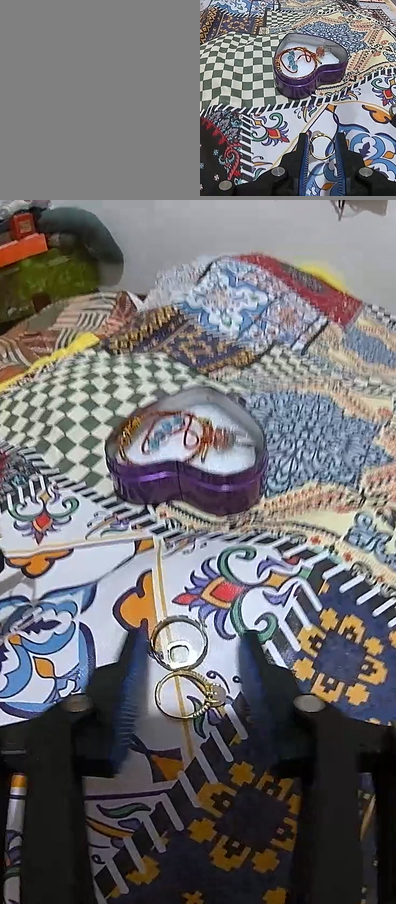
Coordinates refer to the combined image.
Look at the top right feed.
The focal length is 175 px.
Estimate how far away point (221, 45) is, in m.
0.24
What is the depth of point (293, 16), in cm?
43.1
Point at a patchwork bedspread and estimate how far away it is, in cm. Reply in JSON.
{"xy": [208, 70], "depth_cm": 19.9}
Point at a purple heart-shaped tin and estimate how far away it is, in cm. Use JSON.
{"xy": [294, 83], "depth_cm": 20.0}
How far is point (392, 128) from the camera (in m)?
0.16
